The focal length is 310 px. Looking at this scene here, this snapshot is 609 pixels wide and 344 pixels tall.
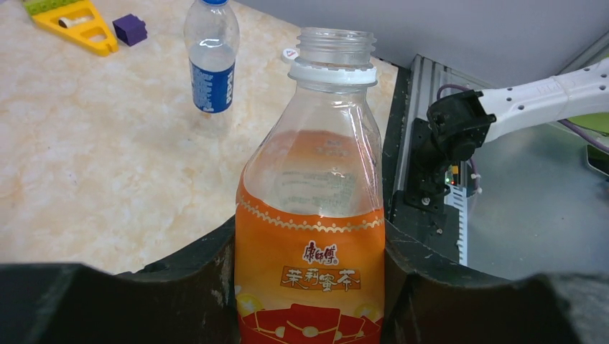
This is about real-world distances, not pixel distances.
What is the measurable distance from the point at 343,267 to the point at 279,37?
0.647 metres

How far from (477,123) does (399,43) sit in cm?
37.9

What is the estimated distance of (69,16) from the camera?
1.736ft

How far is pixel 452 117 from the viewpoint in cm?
44.2

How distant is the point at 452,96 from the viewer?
1.496ft

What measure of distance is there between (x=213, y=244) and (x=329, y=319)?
0.138ft

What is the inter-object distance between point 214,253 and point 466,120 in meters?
0.433

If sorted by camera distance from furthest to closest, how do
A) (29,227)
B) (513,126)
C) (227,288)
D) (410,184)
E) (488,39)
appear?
1. (488,39)
2. (410,184)
3. (513,126)
4. (29,227)
5. (227,288)

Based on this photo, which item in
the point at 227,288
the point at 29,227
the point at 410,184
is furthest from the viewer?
the point at 410,184

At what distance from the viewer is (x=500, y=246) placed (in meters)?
0.514

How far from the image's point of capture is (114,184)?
41.5 centimetres

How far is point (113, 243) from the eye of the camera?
0.379 meters

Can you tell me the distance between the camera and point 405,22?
67.9cm

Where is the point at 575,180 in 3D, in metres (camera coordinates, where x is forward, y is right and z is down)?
(0.644, 0.559, 0.019)

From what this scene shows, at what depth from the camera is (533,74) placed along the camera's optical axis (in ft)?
2.284

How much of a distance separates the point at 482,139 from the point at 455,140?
0.128ft

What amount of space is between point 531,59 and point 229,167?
68.2 centimetres

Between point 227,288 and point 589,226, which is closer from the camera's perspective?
point 227,288

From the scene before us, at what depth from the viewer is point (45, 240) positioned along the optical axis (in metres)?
0.362

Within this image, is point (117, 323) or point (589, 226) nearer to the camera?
point (117, 323)

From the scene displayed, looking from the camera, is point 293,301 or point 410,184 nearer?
point 293,301

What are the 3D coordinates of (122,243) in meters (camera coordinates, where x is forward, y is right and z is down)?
(0.381, -0.232, 0.088)

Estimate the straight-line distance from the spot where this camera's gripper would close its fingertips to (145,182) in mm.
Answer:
359

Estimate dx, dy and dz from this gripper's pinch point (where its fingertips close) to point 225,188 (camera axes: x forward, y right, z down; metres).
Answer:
(0.302, -0.123, 0.004)

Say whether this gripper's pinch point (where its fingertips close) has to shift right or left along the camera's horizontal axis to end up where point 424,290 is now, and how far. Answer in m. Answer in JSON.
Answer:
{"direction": "right", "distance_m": 0.023}

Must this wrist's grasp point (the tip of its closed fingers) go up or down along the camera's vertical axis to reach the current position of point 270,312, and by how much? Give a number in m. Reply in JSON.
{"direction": "down", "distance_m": 0.024}

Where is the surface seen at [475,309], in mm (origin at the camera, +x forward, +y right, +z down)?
(47, 25, 21)
